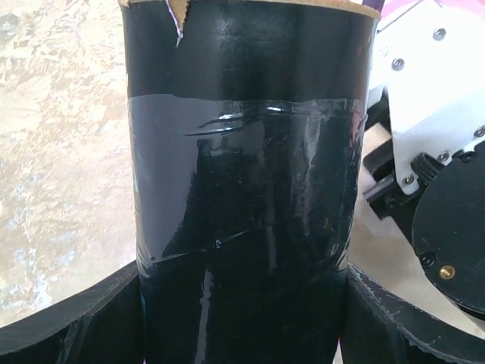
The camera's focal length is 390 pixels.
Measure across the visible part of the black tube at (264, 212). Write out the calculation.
Actual size ≈ 5.6 cm
Endpoints: (137, 212), (352, 212)
Apparent size = 352 − 137 = 215 px
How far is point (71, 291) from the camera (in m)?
0.319
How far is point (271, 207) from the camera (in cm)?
8.8
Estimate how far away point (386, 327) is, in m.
0.085
